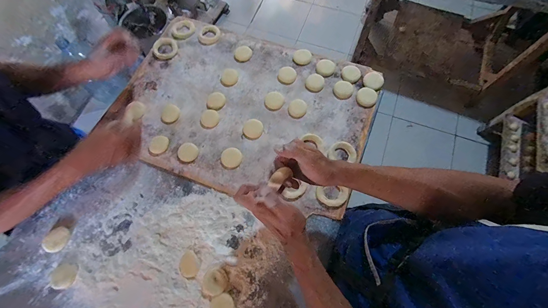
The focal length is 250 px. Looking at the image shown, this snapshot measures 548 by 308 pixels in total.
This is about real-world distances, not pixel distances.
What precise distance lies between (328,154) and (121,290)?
19.76 inches

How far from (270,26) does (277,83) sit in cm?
168.9

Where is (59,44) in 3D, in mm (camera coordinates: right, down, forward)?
(-1235, -629, 1416)

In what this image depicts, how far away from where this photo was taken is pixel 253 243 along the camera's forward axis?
507 millimetres

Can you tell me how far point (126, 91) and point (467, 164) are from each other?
1.813m

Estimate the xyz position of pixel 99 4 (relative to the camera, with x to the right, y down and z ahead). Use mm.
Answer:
(-1041, -888, 1461)

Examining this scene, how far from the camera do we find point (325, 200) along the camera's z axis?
1.716 ft

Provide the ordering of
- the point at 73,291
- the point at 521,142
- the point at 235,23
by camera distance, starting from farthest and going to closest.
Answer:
the point at 235,23
the point at 521,142
the point at 73,291

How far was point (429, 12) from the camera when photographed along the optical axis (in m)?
1.637

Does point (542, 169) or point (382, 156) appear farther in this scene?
point (382, 156)

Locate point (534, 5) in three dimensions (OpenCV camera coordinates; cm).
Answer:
(110.9, -63.4, 104.6)

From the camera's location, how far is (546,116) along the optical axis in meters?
1.131

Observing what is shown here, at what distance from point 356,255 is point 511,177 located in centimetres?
126.2

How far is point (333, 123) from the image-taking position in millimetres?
586

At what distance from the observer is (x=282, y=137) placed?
0.577m

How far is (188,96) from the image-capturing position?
0.629 meters

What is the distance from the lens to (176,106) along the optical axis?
616 millimetres

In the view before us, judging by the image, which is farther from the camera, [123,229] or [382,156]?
[382,156]

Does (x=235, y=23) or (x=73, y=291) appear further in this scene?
(x=235, y=23)

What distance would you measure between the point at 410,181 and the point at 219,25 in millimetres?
1987

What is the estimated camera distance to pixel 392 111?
153.4cm

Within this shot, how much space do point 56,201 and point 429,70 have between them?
193.7 cm

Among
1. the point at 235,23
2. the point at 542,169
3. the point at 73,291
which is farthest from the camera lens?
the point at 235,23
